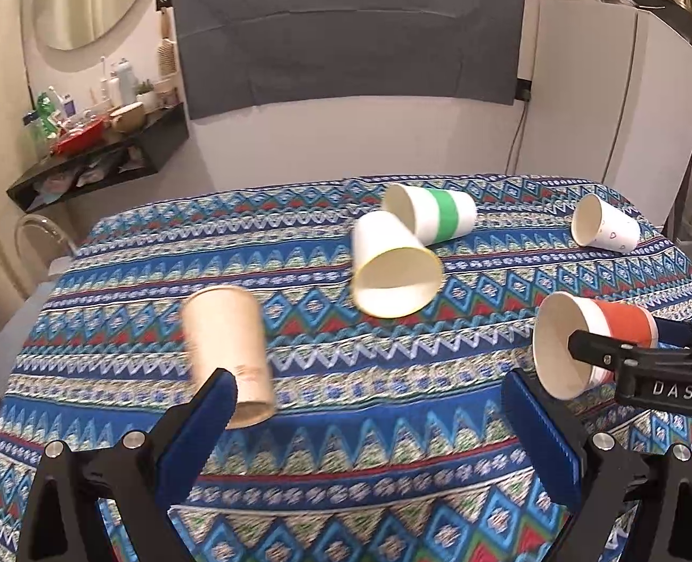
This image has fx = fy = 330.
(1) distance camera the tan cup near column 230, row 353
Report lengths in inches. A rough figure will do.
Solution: 8
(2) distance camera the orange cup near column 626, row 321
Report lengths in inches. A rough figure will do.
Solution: 6
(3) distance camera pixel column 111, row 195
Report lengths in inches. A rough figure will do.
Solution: 41
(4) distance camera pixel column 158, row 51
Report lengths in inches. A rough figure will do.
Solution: 29
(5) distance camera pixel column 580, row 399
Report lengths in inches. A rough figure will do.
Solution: 8
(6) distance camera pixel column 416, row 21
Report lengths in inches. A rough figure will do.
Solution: 31
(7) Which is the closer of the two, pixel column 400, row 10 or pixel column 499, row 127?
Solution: pixel column 400, row 10
